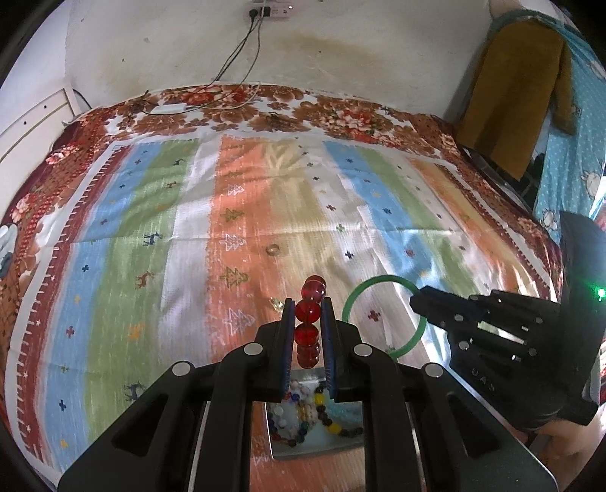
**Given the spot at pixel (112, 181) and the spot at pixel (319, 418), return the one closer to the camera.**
The spot at pixel (319, 418), by the look of it.

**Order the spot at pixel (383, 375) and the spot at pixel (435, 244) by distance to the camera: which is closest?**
The spot at pixel (383, 375).

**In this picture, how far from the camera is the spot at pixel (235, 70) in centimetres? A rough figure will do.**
About 72 centimetres.

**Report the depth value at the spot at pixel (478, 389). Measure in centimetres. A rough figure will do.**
Looks like 8 centimetres.

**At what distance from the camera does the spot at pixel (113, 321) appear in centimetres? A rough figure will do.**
Maybe 22 centimetres.

